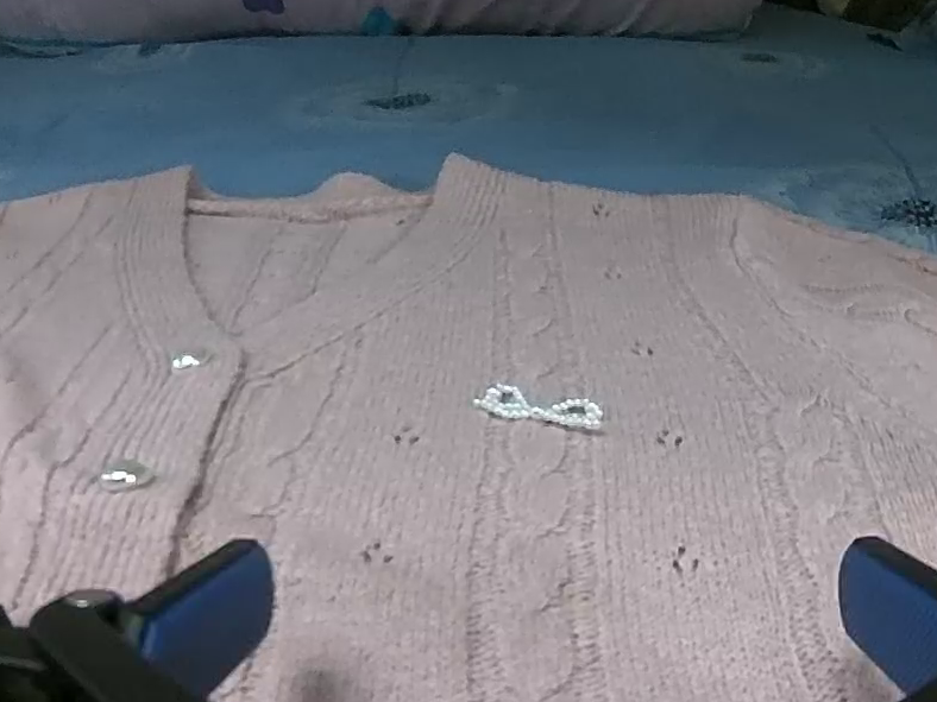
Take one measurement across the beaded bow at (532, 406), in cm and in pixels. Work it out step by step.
True size ~ 3.8 cm
Endpoints: (477, 396), (603, 419)
Size in the image = sqrt((603 - 477)**2 + (419 - 396)**2) = 128 px
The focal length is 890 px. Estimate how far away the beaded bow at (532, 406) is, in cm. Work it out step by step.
Distance = focal length * true size / size in the image = 890 * 3.8 / 128 = 26.4 cm
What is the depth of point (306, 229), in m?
0.406
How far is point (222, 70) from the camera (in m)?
0.732
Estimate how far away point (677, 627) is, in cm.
19.9
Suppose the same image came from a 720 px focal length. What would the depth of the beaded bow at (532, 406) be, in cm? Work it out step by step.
Distance = focal length * true size / size in the image = 720 * 3.8 / 128 = 21.4 cm
